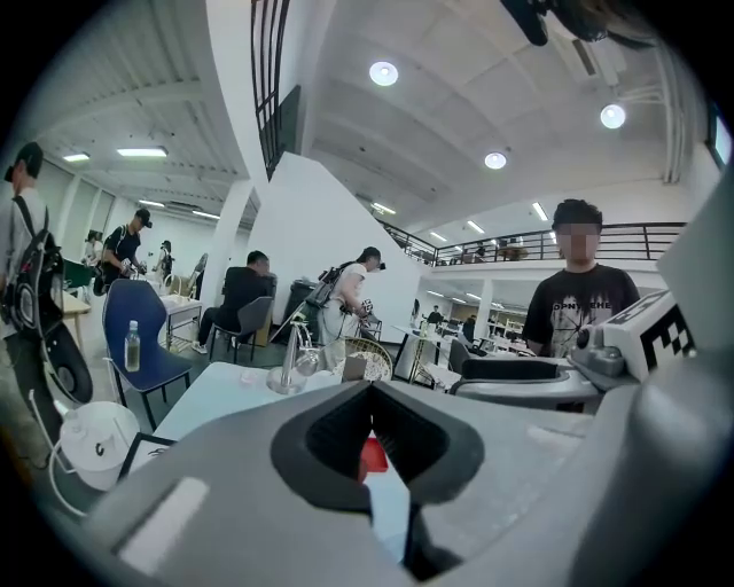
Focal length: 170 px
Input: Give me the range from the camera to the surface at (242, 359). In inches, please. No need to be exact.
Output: 64 in.
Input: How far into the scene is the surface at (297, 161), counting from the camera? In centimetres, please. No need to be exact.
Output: 277 cm.
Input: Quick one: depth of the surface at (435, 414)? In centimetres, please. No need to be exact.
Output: 6 cm.
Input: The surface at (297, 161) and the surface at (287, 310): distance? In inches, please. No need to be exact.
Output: 114 in.
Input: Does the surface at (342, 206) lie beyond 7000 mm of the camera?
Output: No.
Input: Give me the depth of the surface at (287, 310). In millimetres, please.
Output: 2488 mm.
